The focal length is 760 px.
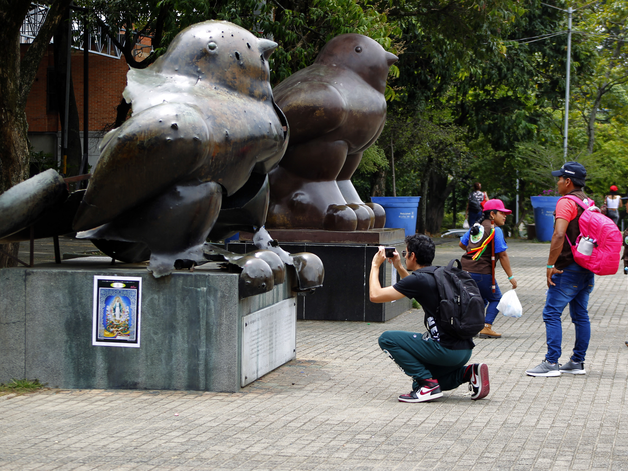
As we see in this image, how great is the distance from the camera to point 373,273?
18.5ft

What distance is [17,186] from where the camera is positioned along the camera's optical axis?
5.70m

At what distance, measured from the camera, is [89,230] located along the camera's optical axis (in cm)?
604

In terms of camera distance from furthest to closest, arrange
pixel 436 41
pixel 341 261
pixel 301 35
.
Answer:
pixel 436 41 → pixel 301 35 → pixel 341 261

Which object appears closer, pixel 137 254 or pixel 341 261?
pixel 137 254

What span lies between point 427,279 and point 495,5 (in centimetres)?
913

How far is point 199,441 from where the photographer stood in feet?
15.2

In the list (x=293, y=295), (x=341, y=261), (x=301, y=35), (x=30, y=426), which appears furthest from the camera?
(x=301, y=35)

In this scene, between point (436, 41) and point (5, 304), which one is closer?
point (5, 304)

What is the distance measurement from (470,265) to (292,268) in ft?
9.37

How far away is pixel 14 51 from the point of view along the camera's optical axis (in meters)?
12.5

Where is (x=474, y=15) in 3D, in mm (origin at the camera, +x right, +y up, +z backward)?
(2860, 3921, -13644)

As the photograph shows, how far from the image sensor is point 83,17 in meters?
20.9

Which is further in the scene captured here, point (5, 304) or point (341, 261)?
point (341, 261)

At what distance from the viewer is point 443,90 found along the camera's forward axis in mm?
23701

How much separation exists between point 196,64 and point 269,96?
77cm

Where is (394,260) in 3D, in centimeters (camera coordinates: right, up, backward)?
(62, -19, -584)

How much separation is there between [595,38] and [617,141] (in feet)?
32.6

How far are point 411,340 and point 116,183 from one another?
2.46 m

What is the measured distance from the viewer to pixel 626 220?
110 feet

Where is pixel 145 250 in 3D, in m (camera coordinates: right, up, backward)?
(-1.47, -0.13, -6.65)

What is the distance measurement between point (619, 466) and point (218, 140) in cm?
349

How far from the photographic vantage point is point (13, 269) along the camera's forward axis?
5885 millimetres
